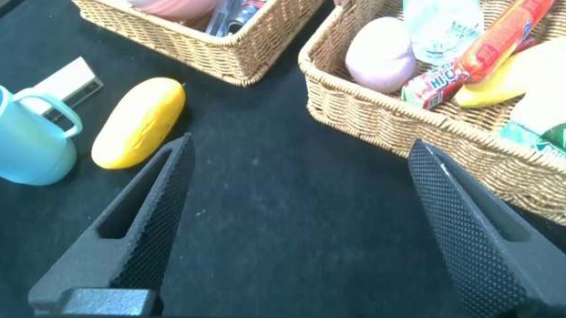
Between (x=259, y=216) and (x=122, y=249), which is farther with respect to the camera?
(x=259, y=216)

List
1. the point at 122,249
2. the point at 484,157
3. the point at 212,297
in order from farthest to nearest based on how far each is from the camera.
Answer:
the point at 212,297, the point at 484,157, the point at 122,249

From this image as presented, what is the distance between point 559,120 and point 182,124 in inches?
13.40

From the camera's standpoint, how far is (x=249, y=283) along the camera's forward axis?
0.791 ft

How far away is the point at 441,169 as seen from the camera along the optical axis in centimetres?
10.3

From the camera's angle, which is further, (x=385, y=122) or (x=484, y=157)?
(x=385, y=122)

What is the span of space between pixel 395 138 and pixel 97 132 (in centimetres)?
34.5

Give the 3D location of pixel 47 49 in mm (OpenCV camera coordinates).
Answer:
(-381, -177, 471)

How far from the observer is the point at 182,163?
11.2 cm

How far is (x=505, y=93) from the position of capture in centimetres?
25.5

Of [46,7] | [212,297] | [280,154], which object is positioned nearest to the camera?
[212,297]

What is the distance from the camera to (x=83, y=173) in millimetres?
336

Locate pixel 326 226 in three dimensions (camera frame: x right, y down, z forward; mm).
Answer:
(37, 57, 251)

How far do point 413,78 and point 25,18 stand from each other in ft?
2.22

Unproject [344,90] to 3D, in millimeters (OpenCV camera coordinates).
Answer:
(49, -55, 241)

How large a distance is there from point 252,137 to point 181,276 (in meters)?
0.15

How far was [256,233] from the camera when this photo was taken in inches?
10.23

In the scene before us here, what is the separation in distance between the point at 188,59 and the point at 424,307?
36.0 cm

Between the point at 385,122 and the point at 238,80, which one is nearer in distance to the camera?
the point at 385,122

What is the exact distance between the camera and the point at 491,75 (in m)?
0.25

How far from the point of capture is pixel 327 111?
0.28m

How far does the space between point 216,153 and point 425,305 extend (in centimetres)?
22.8

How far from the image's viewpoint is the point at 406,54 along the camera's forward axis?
0.879ft
